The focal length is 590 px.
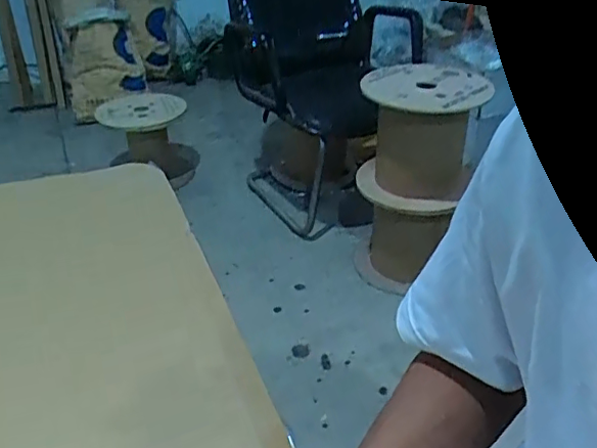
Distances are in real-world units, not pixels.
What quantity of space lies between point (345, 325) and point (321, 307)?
4.32 inches

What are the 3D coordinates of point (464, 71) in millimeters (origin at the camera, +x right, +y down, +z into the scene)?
(469, -432, 1656)

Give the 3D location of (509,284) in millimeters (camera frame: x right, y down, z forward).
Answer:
(119, 34, 329)

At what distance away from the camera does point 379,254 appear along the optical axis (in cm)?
195.2

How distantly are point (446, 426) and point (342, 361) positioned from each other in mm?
1215

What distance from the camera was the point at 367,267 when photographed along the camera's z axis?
1.925 metres

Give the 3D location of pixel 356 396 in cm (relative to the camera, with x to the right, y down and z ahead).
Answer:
(14.8, 44.1, 150.2)

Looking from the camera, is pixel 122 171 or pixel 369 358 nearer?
pixel 122 171

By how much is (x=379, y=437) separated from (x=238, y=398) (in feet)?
0.564

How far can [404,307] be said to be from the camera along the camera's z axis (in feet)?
1.523

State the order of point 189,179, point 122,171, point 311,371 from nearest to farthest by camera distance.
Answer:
1. point 122,171
2. point 311,371
3. point 189,179

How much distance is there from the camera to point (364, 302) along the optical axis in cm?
183.0

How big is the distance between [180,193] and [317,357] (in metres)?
0.992

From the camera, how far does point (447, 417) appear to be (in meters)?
0.420

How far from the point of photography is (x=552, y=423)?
1.073 feet

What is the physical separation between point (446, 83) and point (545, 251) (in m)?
1.392

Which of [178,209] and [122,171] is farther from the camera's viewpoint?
[178,209]

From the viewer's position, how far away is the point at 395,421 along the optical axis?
1.363ft

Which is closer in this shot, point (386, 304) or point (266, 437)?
point (266, 437)

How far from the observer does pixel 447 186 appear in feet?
5.410

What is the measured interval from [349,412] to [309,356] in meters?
0.214

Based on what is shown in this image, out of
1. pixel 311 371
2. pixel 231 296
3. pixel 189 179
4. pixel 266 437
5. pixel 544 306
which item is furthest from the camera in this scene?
pixel 189 179

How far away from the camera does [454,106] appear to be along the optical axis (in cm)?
154.9
